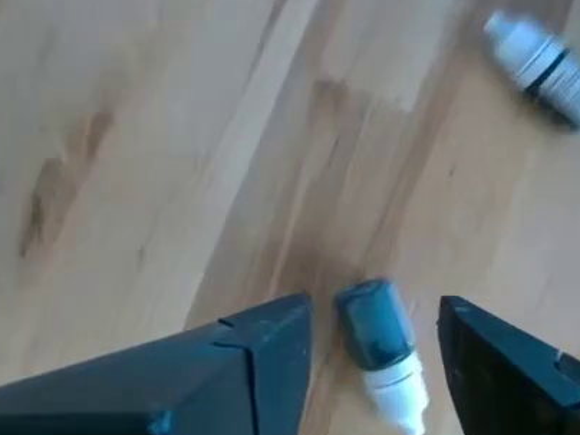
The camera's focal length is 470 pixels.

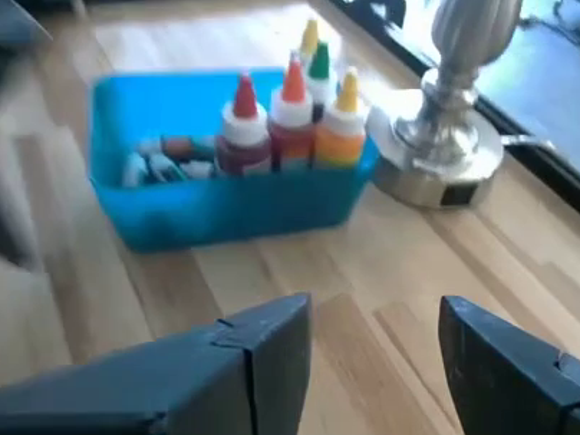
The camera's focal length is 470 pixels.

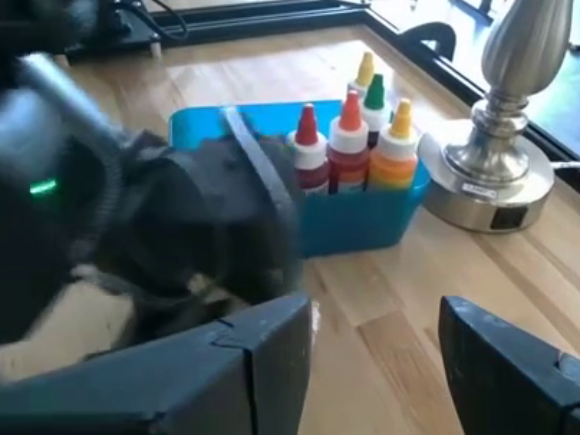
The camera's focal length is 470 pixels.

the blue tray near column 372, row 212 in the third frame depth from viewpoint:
339 millimetres
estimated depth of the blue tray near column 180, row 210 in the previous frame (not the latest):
302 millimetres
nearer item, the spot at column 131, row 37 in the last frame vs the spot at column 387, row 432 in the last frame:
The spot at column 387, row 432 in the last frame
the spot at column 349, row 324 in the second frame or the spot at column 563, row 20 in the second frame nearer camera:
The spot at column 349, row 324 in the second frame
